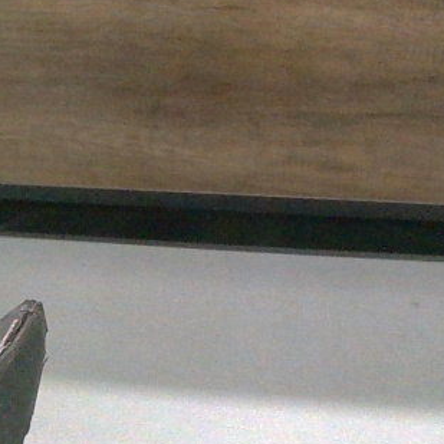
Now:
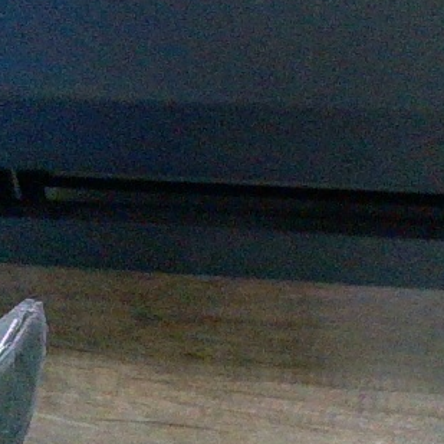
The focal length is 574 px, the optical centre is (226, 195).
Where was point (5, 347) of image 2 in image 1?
on the gripper
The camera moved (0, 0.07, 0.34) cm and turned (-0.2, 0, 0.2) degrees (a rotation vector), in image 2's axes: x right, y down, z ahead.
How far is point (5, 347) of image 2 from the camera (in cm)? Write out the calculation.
Same point in image 1: it moves with the camera, so can't triangulate
Estimated depth ≈ 8.5 cm
